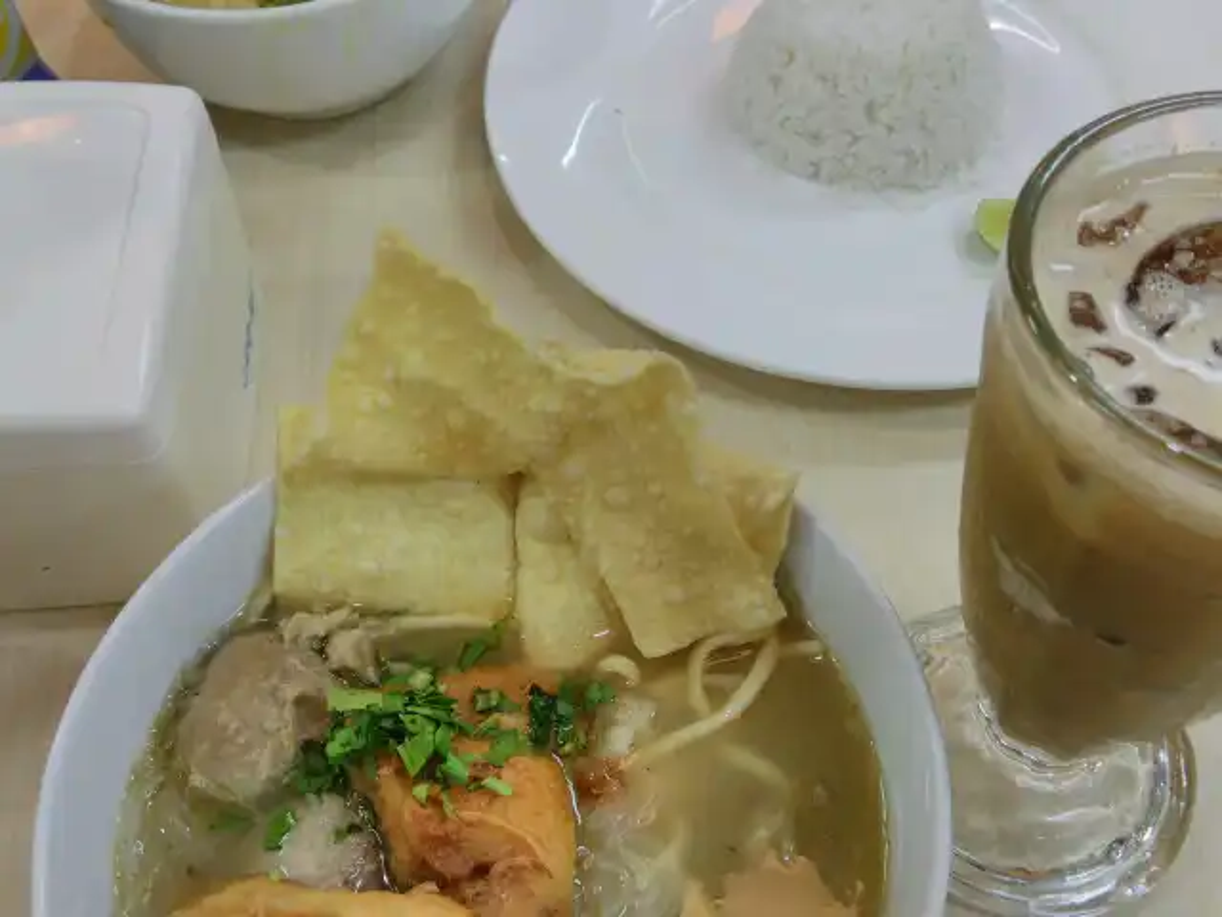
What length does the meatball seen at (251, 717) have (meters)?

0.034 meters

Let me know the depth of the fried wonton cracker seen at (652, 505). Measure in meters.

0.439 meters

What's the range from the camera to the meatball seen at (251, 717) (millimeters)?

433 millimeters

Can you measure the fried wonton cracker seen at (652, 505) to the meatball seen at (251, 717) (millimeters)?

92 millimeters

